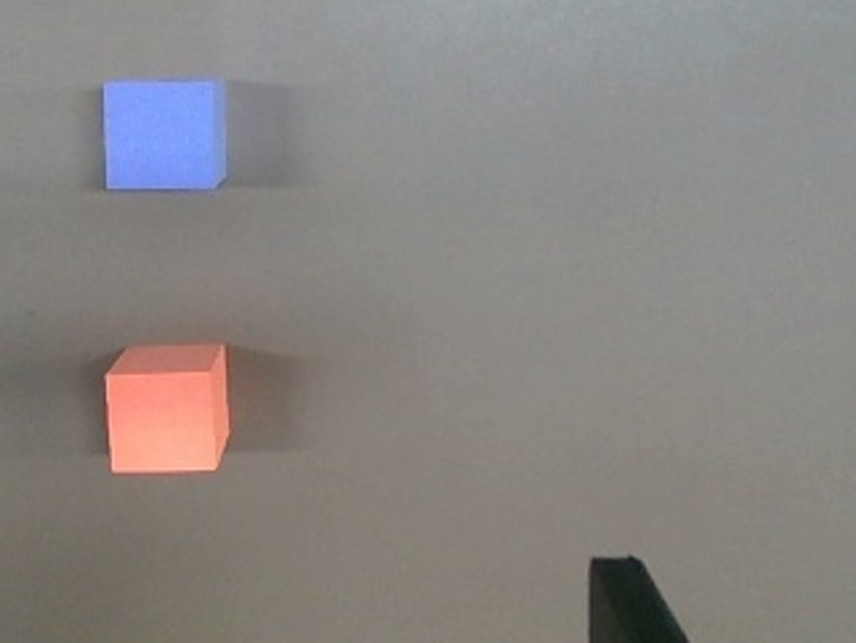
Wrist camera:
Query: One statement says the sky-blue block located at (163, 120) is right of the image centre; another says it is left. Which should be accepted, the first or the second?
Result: the second
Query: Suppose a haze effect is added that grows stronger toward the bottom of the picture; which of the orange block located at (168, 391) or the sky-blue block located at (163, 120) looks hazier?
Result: the orange block
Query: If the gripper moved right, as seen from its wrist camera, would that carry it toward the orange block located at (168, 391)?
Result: no
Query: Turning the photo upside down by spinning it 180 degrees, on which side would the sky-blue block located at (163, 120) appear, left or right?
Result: right
